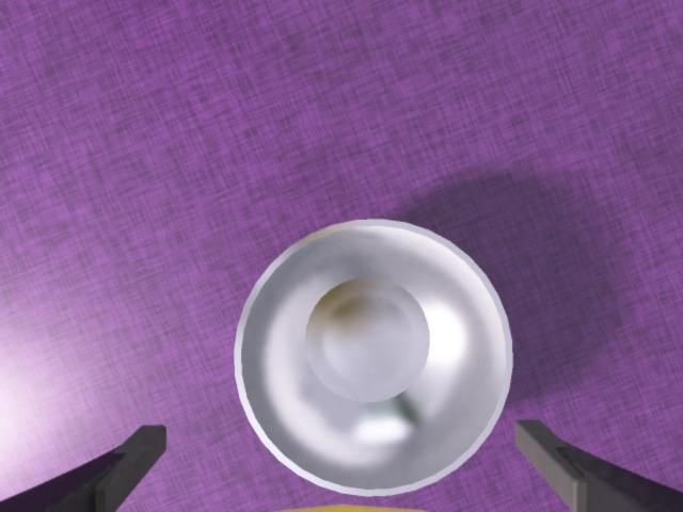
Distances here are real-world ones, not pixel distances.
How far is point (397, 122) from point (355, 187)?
0.040m

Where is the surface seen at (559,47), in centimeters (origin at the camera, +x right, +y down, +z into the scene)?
(11.3, -10.8, 22.6)

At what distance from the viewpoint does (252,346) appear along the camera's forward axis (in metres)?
0.198

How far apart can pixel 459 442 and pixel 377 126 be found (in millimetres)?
157

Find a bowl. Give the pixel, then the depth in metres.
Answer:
[372,357], 0.225 metres

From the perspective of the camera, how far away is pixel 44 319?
0.745ft

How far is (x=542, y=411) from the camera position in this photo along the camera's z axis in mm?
230

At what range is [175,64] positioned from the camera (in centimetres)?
22.5

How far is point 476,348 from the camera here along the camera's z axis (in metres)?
0.207

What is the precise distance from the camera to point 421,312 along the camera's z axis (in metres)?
0.224

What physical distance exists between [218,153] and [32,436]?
6.98 inches

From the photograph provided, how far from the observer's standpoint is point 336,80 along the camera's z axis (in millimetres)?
225

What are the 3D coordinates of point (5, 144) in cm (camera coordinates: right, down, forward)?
(-17.3, -5.7, 22.5)

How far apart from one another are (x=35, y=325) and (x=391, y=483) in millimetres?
195

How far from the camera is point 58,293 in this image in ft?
0.744
